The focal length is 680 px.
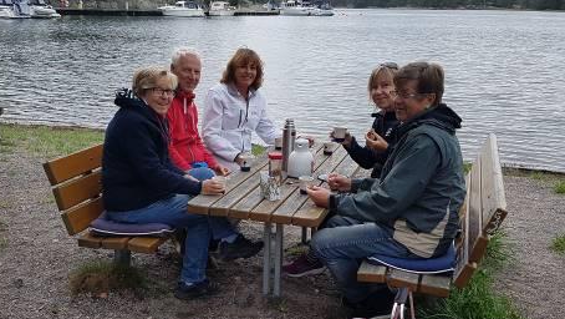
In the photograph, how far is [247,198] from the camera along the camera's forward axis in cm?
448

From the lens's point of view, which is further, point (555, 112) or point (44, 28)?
point (44, 28)

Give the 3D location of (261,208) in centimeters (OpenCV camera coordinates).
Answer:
(-13, 31, 423)

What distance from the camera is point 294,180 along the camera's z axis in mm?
4984

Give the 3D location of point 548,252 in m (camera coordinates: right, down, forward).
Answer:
(2.49, 0.87, 6.40)

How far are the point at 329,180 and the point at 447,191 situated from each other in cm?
98

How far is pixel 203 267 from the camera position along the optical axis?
4870mm

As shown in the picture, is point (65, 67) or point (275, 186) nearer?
point (275, 186)

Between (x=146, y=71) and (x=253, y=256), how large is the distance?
179cm

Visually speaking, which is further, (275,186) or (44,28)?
(44,28)

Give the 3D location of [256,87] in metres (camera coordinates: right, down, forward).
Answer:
(-0.24, -0.67, 6.38)

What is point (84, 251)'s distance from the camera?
575 cm

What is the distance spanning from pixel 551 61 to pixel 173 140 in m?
36.9

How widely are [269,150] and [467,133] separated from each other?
12.0 m

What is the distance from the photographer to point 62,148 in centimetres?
1048

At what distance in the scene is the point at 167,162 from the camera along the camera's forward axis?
483 centimetres

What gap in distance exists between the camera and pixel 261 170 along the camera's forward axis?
5.36 m

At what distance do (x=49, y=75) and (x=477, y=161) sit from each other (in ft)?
80.5

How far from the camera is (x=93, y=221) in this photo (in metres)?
4.73

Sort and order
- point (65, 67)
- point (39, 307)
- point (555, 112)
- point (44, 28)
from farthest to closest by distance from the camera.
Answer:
point (44, 28) > point (65, 67) > point (555, 112) > point (39, 307)

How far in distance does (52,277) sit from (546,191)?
6.65 m

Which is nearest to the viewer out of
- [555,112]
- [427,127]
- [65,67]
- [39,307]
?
[427,127]

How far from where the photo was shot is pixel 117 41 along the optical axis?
159 ft
